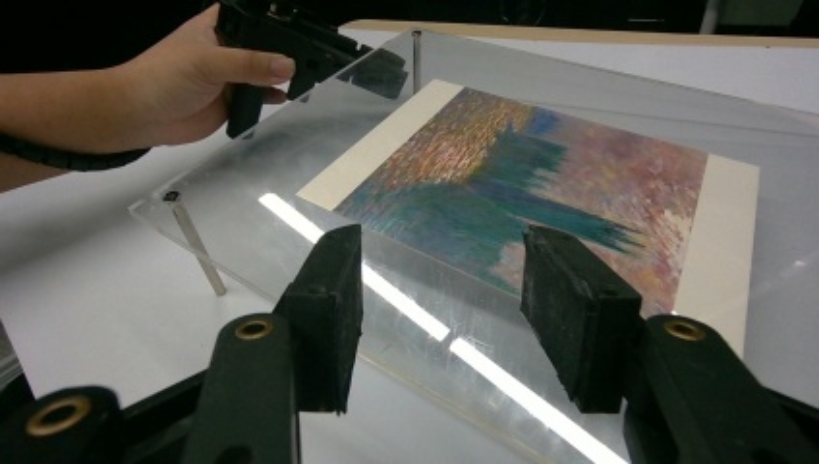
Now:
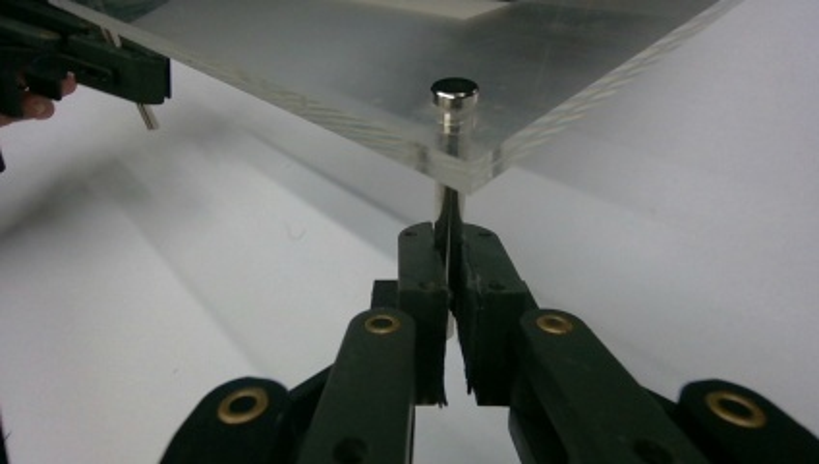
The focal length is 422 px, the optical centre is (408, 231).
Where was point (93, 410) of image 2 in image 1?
[124, 381]
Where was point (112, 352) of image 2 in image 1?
[139, 339]
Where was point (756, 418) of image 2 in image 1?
on the gripper
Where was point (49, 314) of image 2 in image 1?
[72, 316]
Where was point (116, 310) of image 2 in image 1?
[140, 308]
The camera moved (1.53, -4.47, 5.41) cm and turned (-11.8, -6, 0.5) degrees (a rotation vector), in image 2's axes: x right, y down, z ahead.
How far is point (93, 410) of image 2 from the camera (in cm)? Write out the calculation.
Same point in image 1: (124, 381)
Lens distortion: small
With the camera's turn undone = (124, 381) rotated by (11.8, 6, -0.5) degrees = (196, 285)
Shift in y = 285 - 410 = -125 px
Pixels from centre = 285 - 231 = 54 px
Depth = (focal length * move down - pixels from centre * move ahead) / shift = (422 * (-4.47) - 54 * 5.41) / (-125) = (-1886.34 - 292.14) / (-125) = -2178.48 / (-125) = 17.4 cm
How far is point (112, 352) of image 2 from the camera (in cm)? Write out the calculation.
Same point in image 1: (139, 339)
Lens distortion: small
With the camera's turn undone = (139, 339) rotated by (11.8, 6, -0.5) degrees = (205, 248)
Shift in y = 248 - 352 = -104 px
Pixels from centre = 248 - 231 = 17 px
Depth = (focal length * move down - pixels from centre * move ahead) / shift = (422 * (-4.47) - 17 * 5.41) / (-104) = (-1886.34 - 91.97) / (-104) = -1978.31 / (-104) = 19.0 cm
